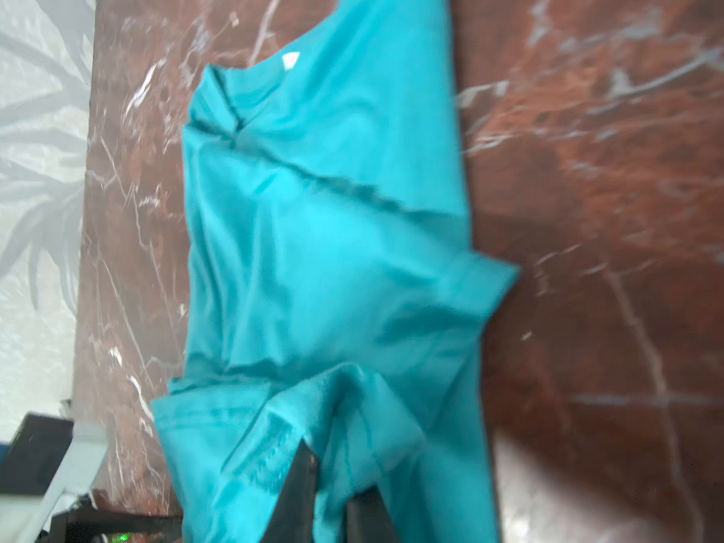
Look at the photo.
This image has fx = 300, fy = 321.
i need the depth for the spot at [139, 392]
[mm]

The depth is 293 mm.

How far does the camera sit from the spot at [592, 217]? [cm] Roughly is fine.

The camera is 9 cm from the spot at [592, 217].

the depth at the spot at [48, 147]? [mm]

Approximately 440 mm.

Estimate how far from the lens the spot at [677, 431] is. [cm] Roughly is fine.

The camera is 9 cm from the spot at [677, 431].

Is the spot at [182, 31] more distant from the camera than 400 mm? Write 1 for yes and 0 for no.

0

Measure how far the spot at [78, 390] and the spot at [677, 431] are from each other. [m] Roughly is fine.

That's roughly 0.67 m.

